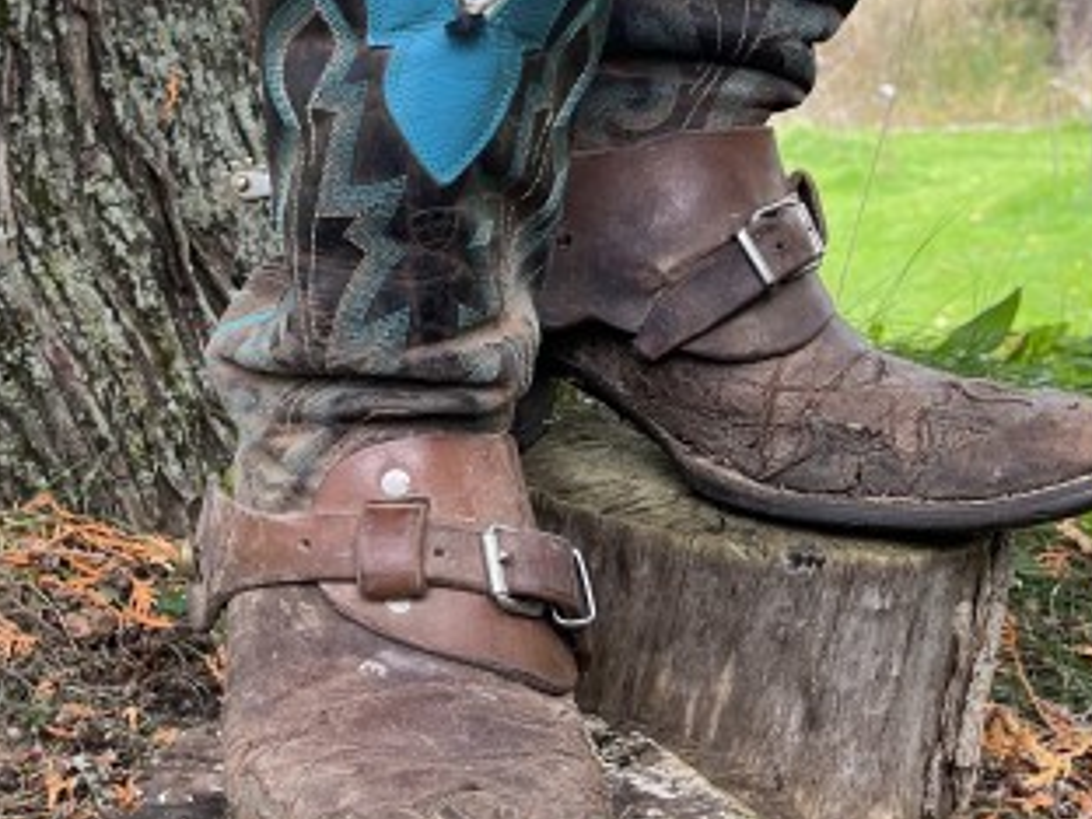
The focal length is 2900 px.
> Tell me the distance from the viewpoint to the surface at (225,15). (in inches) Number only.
39.1
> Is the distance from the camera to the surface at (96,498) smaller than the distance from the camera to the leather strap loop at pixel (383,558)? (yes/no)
No
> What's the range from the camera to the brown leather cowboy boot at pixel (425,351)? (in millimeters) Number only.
762
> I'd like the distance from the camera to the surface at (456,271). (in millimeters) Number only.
760
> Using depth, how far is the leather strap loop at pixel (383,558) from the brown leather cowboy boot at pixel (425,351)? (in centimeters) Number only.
5.8
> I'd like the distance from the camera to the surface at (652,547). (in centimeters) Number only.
84.3
